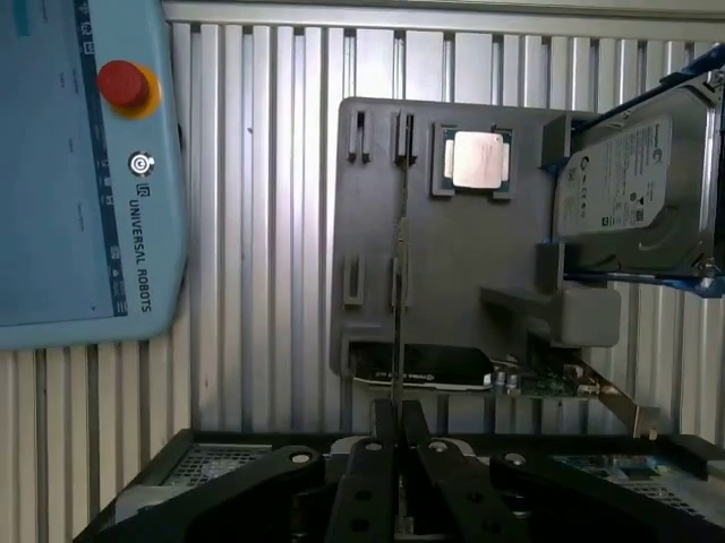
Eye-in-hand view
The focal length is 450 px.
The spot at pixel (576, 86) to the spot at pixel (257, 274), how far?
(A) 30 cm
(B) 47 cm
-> (A)
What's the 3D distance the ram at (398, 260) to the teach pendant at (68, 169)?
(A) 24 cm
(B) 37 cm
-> (A)
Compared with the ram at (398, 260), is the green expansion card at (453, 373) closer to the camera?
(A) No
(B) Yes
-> (B)
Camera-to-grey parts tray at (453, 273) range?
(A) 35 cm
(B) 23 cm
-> (A)
